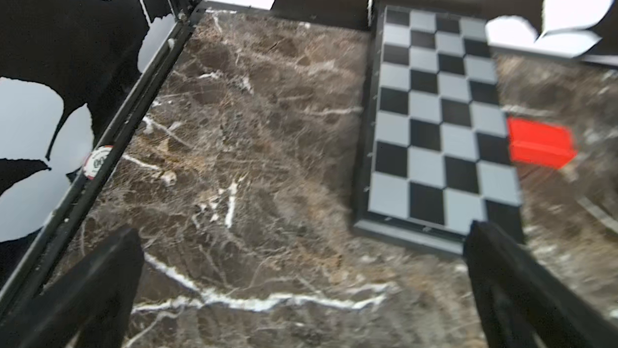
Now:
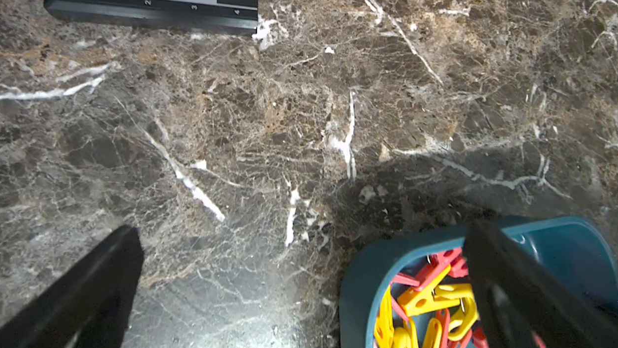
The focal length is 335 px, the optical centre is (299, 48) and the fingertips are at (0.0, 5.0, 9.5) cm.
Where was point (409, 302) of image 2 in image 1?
out of view
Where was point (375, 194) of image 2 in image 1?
out of view
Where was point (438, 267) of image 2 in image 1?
out of view
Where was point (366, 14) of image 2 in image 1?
out of view
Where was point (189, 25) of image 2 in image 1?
[457, 255]
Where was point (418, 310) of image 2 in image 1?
out of view
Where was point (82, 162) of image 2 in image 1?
out of view
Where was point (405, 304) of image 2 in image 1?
out of view
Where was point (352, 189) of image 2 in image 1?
out of view
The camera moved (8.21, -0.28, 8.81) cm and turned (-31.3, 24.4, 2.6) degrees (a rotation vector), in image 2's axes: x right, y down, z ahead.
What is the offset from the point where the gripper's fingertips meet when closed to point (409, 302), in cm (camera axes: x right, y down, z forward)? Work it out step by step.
Match in image 1: out of view, so can't triangulate
Depth by eye ~ 26.5 cm
Right of the camera ~ 8.8 cm
Down from the camera ~ 18.8 cm
From the fingertips = (right, down, depth) - fingertips = (8.8, 18.8, 26.5) - (0.0, 5.0, 9.5) = (8.8, 13.8, 17.0) cm
Between the fingers? no
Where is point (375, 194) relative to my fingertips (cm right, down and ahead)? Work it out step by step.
Match in image 1: out of view, so can't triangulate
Depth by eye ~ 29.3 cm
Right of the camera ~ 6.7 cm
Down from the camera ~ 11.9 cm
From the fingertips = (right, down, depth) - fingertips = (6.7, 11.9, 29.3) - (0.0, 5.0, 9.5) = (6.7, 6.9, 19.8) cm
Between the fingers? no
